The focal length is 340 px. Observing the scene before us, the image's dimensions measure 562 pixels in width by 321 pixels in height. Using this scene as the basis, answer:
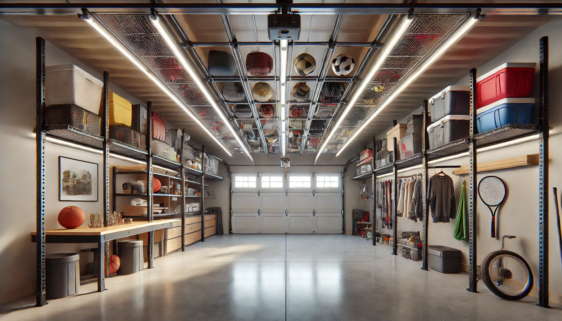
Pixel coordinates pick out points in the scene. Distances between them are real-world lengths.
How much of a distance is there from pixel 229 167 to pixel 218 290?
9730 millimetres

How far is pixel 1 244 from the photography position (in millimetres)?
4207

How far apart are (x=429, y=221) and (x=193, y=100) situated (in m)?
5.73

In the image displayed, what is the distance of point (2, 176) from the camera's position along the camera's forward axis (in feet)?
14.0

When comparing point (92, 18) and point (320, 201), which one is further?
point (320, 201)

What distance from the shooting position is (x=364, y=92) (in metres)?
5.87

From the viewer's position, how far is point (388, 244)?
33.6 feet

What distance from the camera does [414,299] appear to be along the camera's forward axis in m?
4.42

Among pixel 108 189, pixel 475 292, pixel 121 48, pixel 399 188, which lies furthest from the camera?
pixel 399 188

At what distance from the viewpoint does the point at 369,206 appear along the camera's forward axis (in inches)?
532

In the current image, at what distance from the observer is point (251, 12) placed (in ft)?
11.2

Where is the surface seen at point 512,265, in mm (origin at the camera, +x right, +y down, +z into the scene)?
(3195, 1445, 4680)

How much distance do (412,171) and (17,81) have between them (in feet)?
27.8

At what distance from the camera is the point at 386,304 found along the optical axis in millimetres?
4207

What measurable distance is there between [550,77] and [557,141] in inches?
34.4

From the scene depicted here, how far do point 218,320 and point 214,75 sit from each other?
3.70m

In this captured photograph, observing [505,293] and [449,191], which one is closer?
[505,293]

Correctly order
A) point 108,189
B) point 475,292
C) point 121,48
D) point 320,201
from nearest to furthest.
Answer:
1. point 121,48
2. point 475,292
3. point 108,189
4. point 320,201

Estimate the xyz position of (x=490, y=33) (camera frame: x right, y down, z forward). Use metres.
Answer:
(2.81, -1.71, 4.55)

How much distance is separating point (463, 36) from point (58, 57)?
578 centimetres

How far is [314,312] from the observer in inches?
153

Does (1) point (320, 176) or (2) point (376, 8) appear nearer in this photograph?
(2) point (376, 8)

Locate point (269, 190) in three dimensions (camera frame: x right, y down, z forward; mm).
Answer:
(-502, 1265, 14461)
